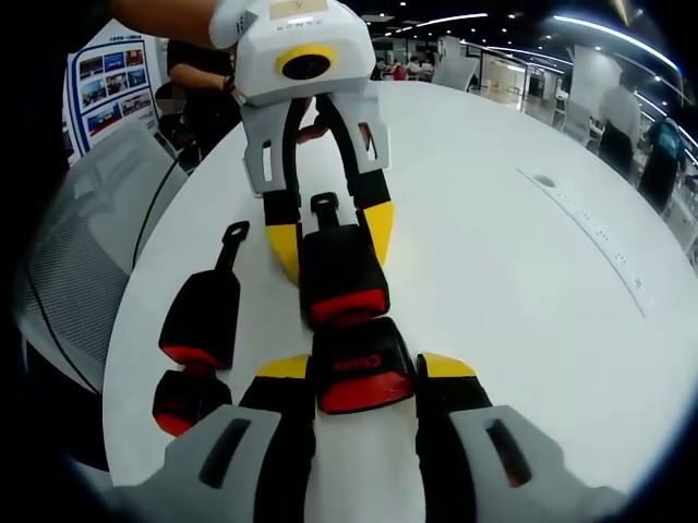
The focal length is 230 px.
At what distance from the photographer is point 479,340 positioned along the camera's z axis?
13.1 centimetres

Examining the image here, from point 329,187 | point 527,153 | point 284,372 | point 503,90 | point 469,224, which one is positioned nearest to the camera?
point 284,372

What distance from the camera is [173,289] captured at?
179 millimetres

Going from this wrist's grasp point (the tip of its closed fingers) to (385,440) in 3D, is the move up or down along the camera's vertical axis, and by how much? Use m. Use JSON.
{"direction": "down", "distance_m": 0.038}

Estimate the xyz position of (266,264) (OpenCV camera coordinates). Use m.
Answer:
(-0.078, 0.006, 0.192)

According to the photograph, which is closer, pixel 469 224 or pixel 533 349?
pixel 533 349

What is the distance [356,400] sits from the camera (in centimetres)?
9.6

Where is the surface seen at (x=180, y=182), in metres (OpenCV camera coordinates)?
(-0.363, -0.156, 0.357)

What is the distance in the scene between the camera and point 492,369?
0.377ft

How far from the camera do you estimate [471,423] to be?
49 mm

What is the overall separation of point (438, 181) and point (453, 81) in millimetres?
1393

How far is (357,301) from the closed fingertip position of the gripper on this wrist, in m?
0.04

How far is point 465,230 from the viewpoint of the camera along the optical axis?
20.4 centimetres

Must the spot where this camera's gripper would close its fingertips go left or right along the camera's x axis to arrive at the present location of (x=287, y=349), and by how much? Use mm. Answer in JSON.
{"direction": "left", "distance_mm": 49}

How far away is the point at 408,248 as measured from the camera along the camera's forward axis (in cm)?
19.3

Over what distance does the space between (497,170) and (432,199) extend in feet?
0.54

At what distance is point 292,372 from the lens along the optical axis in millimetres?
87

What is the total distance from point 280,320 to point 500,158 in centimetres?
41.8

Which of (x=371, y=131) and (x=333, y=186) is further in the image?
(x=333, y=186)

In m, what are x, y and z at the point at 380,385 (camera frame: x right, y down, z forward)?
(0.012, 0.061, 0.098)

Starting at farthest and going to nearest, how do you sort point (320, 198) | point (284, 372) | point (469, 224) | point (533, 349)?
1. point (320, 198)
2. point (469, 224)
3. point (533, 349)
4. point (284, 372)

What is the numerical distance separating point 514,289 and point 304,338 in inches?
6.46

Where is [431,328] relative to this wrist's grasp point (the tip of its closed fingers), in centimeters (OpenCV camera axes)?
(4.6, -1.5, 1.6)

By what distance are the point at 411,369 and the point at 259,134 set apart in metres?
0.16

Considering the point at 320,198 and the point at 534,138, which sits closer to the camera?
the point at 320,198

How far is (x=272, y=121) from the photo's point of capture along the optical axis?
4.75 inches

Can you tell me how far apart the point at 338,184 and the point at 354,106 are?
151 mm
